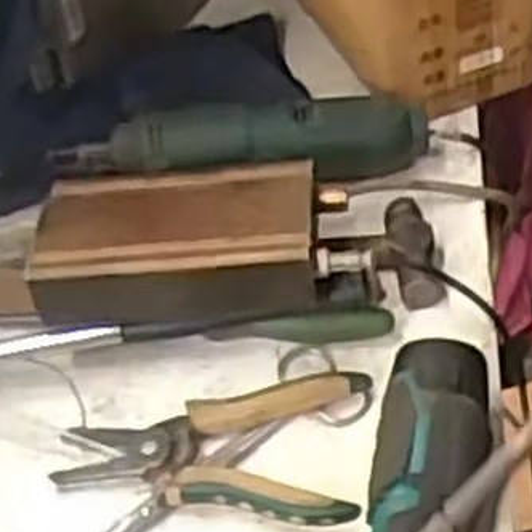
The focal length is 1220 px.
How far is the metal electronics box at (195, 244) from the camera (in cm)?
64.8
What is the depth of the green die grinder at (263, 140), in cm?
72.8
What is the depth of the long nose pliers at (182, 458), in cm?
61.5
